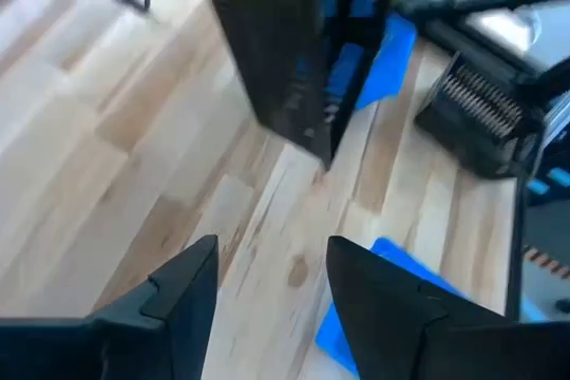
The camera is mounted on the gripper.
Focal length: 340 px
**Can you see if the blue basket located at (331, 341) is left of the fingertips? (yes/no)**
no

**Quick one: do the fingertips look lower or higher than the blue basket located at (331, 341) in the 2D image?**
higher

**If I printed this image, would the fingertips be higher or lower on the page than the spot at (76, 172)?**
lower

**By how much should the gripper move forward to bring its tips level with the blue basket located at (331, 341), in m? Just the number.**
0.15

